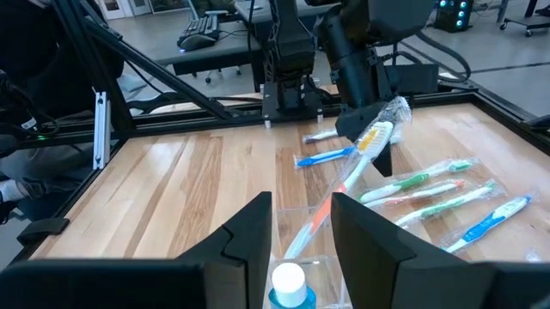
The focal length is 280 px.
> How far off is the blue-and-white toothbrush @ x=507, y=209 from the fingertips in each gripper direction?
10 inches right, 5 inches down, 7 inches forward
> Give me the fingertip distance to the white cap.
4 inches
